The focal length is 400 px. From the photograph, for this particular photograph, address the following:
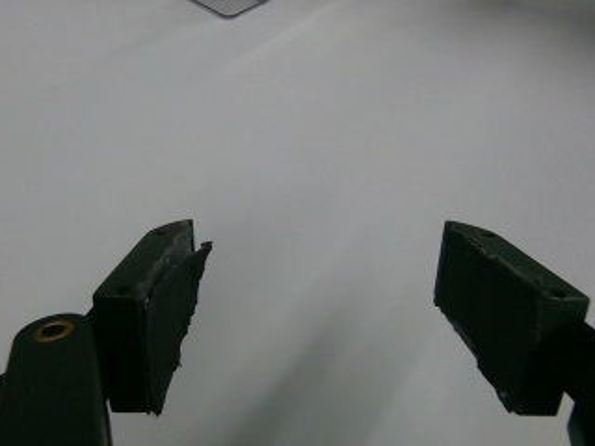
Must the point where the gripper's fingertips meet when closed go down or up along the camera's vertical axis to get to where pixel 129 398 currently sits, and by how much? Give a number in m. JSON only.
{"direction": "down", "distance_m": 0.025}

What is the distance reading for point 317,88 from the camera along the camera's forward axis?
259mm

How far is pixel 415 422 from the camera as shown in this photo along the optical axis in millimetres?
150

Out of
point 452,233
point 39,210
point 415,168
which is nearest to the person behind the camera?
point 452,233

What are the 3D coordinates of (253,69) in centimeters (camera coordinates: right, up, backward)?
(-2.9, 10.1, -26.4)

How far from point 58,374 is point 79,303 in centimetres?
12.1

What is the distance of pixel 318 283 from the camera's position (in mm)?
179

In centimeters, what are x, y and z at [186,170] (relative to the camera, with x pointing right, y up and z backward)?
(-5.8, 2.8, -21.0)

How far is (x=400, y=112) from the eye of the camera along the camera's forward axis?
252mm

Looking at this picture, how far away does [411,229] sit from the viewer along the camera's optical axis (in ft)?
0.66

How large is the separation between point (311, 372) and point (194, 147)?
5.26 inches

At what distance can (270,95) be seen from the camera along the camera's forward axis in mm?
251

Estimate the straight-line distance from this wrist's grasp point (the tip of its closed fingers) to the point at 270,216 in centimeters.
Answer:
8.8

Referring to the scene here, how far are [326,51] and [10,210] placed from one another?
0.716 feet

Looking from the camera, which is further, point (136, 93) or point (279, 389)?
point (136, 93)

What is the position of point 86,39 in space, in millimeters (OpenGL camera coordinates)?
(-145, 126, -269)

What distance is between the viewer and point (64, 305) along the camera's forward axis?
16.2 cm

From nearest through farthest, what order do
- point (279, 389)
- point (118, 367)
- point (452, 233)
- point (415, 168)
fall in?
point (118, 367)
point (452, 233)
point (279, 389)
point (415, 168)

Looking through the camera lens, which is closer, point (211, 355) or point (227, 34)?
point (211, 355)

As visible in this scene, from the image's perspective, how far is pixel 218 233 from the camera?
0.623ft

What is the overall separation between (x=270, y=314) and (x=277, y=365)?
2.1 centimetres

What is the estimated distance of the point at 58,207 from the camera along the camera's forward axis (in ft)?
0.62

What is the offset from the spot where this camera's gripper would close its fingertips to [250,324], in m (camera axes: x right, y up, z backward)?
(-0.026, -0.035, -0.053)

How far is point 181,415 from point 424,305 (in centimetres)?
10.9

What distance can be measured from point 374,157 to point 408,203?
0.04 meters

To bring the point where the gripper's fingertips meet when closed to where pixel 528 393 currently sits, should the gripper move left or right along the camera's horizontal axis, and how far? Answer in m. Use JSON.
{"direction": "right", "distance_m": 0.036}
